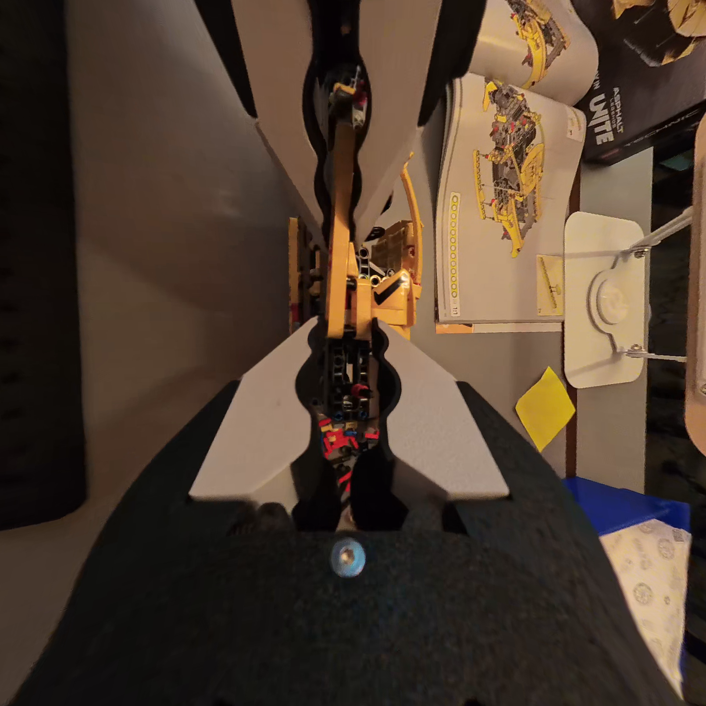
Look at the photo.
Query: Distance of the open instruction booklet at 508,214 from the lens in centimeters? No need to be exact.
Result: 33 cm
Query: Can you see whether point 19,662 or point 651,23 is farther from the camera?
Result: point 651,23
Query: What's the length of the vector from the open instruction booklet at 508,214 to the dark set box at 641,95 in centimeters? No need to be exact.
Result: 18 cm
